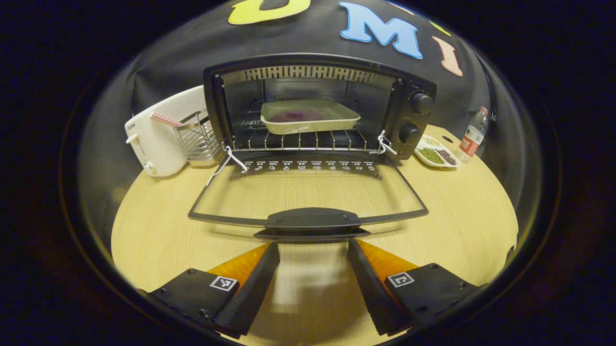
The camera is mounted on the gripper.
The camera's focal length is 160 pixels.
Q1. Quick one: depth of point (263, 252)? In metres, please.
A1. About 0.118m from the camera.

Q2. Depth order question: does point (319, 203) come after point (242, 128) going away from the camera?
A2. No.

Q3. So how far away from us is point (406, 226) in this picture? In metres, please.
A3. Estimated at 0.174m.

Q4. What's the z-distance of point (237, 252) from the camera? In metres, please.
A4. Depth: 0.148m.

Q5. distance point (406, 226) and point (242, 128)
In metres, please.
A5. My estimate is 0.341m.

